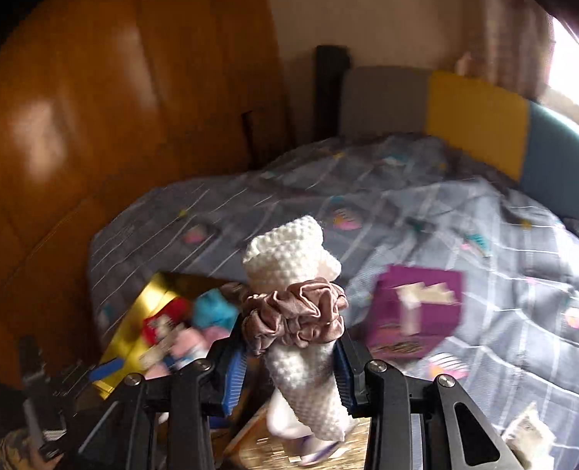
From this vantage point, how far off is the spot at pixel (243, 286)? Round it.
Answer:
37 centimetres
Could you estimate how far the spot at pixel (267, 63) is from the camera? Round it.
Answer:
111 centimetres
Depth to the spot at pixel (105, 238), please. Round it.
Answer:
69 centimetres
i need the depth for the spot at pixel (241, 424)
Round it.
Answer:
20 centimetres
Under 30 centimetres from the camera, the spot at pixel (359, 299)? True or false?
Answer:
false
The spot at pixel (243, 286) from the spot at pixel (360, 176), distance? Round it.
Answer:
44 centimetres
